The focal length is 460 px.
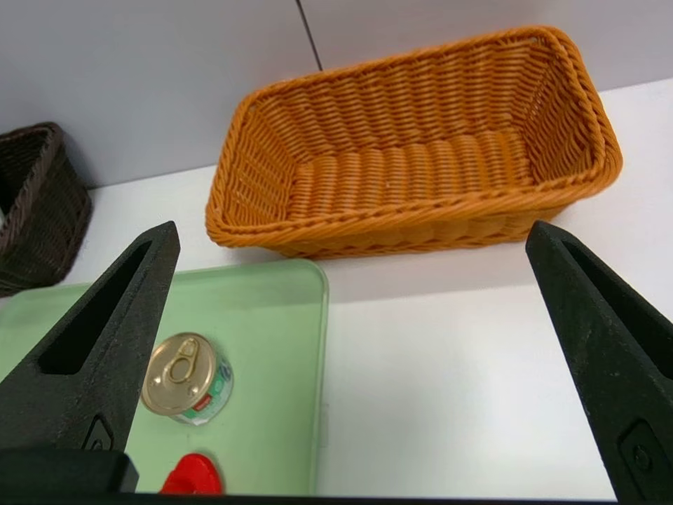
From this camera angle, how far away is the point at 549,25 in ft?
1.330

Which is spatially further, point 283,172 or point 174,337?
point 283,172

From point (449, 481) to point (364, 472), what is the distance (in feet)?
0.181

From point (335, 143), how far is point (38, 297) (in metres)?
0.368

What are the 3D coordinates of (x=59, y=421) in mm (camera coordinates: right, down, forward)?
(-39, 24, 62)

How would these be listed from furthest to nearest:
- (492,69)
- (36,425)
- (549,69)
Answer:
(492,69)
(549,69)
(36,425)

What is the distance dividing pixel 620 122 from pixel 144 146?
1.648 ft

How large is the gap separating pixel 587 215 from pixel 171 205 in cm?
43.6

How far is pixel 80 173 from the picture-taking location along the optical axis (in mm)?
575

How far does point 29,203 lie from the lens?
0.430 metres

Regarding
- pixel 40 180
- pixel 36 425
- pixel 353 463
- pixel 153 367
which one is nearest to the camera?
pixel 36 425

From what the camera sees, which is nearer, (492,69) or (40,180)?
(492,69)

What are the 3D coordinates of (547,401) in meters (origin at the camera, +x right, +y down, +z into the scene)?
(0.137, 0.098, 0.303)

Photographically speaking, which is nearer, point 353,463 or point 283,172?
point 353,463

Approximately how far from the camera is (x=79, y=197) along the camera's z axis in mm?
533

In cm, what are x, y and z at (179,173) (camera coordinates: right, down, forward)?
(-20.2, -10.1, 57.2)

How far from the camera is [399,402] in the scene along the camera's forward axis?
32.7 cm

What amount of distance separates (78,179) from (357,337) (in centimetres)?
40.0

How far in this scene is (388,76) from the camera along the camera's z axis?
1.408 feet

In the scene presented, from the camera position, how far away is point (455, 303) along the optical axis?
36.3 centimetres

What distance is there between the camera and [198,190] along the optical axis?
54.1 cm

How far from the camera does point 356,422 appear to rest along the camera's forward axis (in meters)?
0.326

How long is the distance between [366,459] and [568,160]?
258 millimetres
